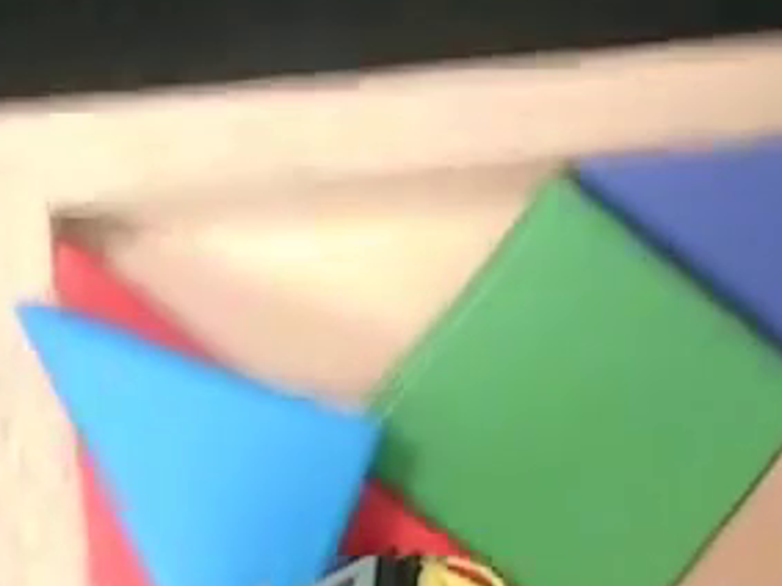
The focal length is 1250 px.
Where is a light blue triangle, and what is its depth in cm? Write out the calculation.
Pixel: (203, 451)
Opposite edges: (99, 488), (295, 392)
Apparent size = sqrt((295 - 99)^2 + (488 - 392)^2) = 218 px
Physical size ≈ 2.1 cm
Depth = focal length * physical size / apparent size = 1250 * 2.1 / 218 = 12.0 cm
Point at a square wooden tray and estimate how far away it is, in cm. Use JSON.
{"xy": [440, 103], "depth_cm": 12.8}
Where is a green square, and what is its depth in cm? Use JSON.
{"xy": [589, 410], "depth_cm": 13.2}
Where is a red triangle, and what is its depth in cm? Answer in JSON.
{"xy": [109, 562], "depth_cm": 12.5}
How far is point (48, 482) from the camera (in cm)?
12.5
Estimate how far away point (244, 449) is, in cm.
12.2
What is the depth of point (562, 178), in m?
0.13
